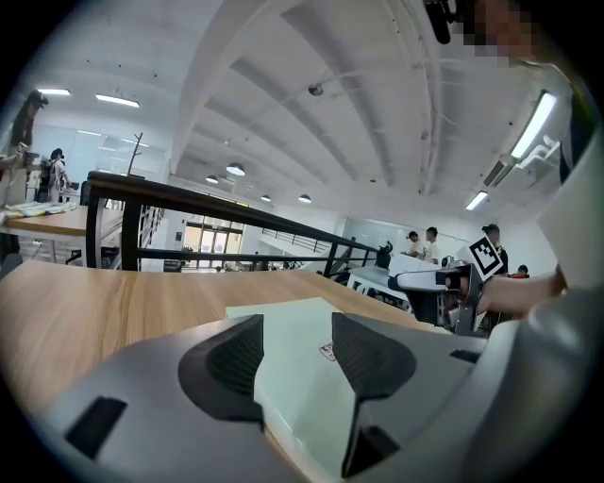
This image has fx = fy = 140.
Prompt: Is the point at (250,193) nearer the camera than the point at (394,137), or is it the reverse?
Response: the point at (394,137)

Prompt: Is the point at (284,317) nearer the camera than the point at (225,290), or is it the reverse?
Response: the point at (284,317)

Prompt: Is the point at (371,138) nearer the camera than the point at (204,244), or is it the reverse?
Response: the point at (371,138)

